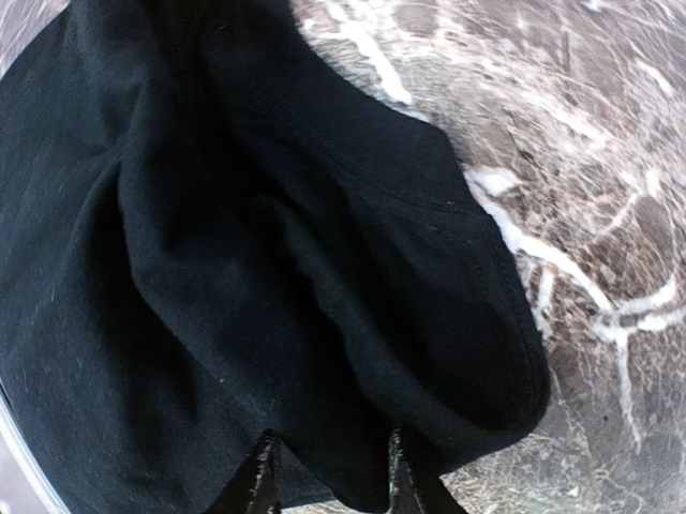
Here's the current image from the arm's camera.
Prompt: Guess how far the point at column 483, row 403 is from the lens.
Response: 9.0 cm

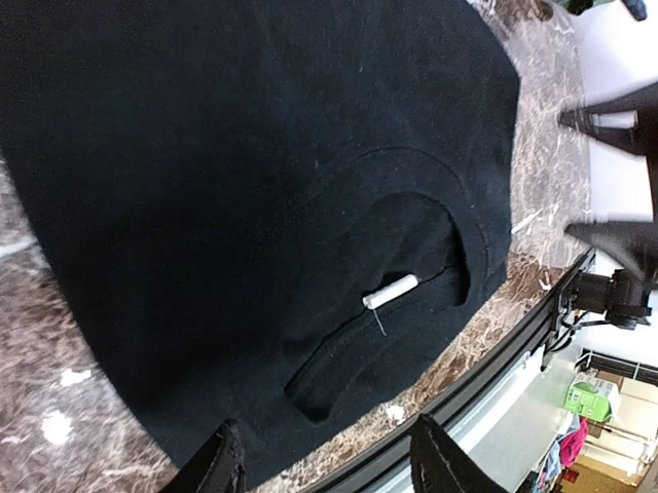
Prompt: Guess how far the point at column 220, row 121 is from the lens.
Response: 13.2 cm

